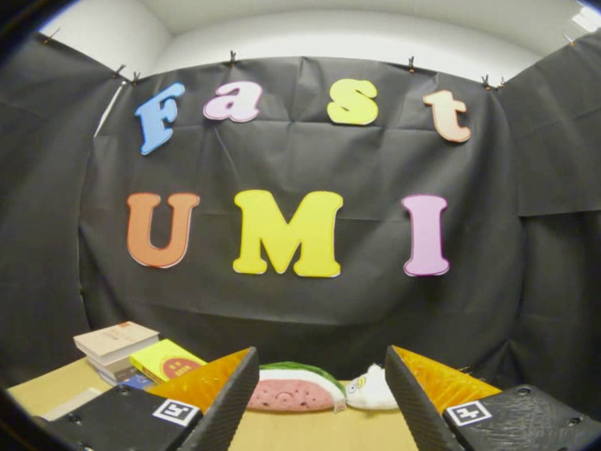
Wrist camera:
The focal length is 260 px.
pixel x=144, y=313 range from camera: 0.820 m
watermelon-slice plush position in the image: x=294, y=390
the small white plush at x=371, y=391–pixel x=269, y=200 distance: 0.712 m
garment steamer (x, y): No garment steamer visible
